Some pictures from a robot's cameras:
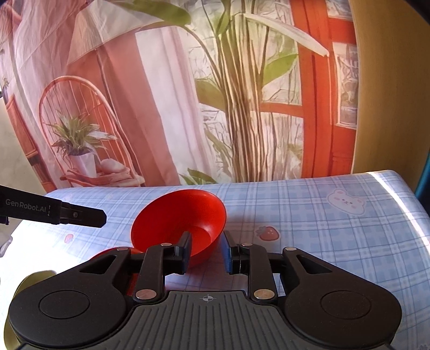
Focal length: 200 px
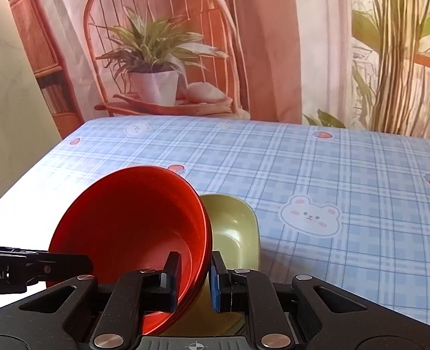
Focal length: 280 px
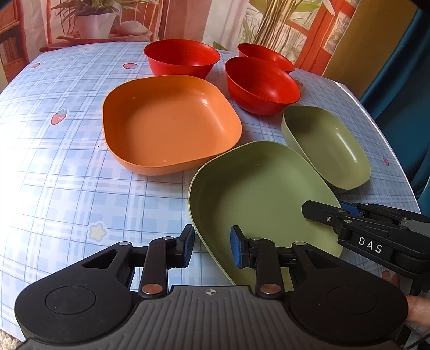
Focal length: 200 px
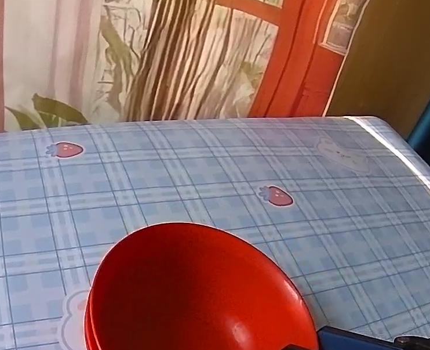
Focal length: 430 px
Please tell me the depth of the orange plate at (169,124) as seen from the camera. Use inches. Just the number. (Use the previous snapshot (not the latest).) 8
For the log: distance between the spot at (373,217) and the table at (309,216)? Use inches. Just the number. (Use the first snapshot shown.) 4
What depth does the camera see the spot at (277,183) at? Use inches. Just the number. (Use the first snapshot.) 13
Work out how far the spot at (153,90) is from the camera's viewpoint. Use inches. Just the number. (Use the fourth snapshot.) 18
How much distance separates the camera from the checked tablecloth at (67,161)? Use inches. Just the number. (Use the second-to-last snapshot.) 7
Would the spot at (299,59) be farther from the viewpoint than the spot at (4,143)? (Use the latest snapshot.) yes
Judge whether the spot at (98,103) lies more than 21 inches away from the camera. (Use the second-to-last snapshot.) no
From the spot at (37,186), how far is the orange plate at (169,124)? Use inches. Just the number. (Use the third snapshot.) 6
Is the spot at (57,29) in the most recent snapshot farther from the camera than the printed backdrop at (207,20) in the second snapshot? no
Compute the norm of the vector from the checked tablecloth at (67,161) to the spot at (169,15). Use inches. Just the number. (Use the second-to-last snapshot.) 17
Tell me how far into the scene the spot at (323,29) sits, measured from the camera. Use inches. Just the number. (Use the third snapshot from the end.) 16
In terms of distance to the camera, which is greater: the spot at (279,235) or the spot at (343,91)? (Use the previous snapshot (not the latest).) spot at (343,91)
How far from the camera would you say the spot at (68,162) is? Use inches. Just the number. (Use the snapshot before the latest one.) 7
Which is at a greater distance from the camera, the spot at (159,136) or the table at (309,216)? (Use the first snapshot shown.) spot at (159,136)
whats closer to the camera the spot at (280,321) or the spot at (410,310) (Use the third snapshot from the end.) spot at (280,321)
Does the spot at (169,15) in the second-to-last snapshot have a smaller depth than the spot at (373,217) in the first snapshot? no
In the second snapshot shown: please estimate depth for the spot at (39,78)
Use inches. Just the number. 32
